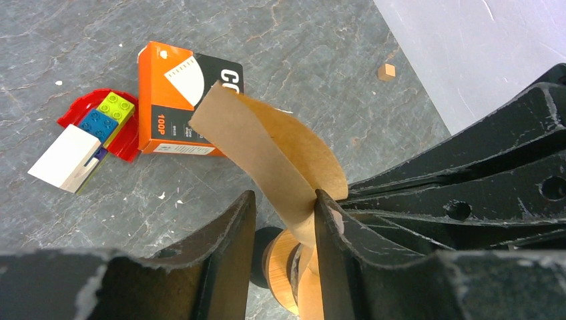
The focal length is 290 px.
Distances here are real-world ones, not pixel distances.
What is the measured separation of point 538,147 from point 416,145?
1.815 ft

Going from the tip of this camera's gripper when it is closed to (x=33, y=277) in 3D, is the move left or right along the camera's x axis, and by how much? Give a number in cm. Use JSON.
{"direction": "left", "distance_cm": 2.6}

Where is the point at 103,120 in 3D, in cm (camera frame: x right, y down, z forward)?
(-22.2, -4.9, 34.4)

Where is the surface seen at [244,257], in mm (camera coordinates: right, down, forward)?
(-16, 36, 106)

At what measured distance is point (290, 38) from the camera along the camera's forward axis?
55.0cm

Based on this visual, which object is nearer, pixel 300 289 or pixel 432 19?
pixel 300 289

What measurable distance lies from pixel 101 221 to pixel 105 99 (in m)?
0.16

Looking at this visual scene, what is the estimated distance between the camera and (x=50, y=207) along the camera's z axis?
354 mm

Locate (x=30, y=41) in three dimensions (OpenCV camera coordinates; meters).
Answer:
(-0.342, -0.160, 0.381)

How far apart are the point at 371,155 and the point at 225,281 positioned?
0.53m

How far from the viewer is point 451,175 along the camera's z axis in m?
0.13

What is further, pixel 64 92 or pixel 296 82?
pixel 296 82

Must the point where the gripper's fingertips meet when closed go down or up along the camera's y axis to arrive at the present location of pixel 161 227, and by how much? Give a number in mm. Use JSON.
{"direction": "down", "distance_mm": 74}

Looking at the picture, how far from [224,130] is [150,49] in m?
0.30

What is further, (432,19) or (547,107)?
(432,19)

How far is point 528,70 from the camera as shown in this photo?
1.772 feet

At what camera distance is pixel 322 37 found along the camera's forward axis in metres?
0.58

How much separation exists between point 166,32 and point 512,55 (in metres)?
0.63

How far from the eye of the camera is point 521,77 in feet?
1.82

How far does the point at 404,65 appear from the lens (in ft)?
2.17

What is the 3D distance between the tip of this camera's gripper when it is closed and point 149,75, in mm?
291

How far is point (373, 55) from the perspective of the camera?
2.060ft

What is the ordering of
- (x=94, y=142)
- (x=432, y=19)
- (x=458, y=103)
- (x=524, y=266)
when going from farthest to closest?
(x=458, y=103) → (x=432, y=19) → (x=94, y=142) → (x=524, y=266)

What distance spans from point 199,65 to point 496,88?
1.944 feet

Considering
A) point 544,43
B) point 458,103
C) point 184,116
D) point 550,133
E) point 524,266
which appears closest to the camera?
point 524,266

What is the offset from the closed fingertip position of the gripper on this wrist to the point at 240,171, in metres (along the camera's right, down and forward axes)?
(-0.072, -0.002, 0.307)

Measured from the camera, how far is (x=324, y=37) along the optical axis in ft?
1.91
